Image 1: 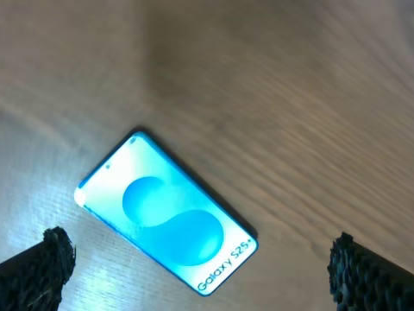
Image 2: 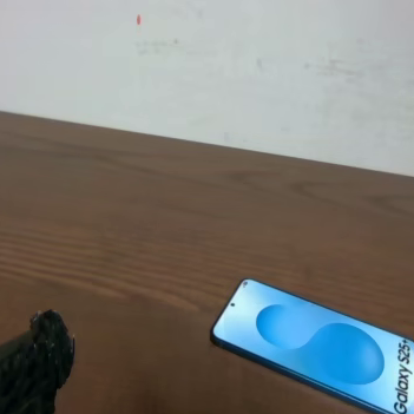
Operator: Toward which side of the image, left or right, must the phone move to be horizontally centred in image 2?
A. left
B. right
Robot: A
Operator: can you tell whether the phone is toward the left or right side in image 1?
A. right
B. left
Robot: B
